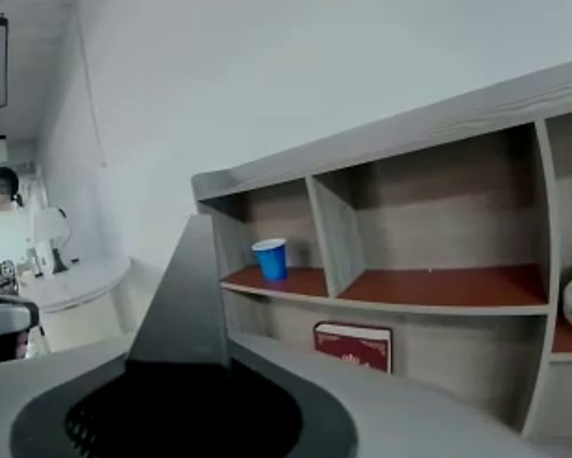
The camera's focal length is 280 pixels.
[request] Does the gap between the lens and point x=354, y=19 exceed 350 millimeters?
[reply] yes
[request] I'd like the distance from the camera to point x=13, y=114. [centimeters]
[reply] 220.2
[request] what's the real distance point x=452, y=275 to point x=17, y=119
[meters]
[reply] 4.390
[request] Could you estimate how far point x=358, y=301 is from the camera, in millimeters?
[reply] 461
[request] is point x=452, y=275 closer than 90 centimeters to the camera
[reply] yes
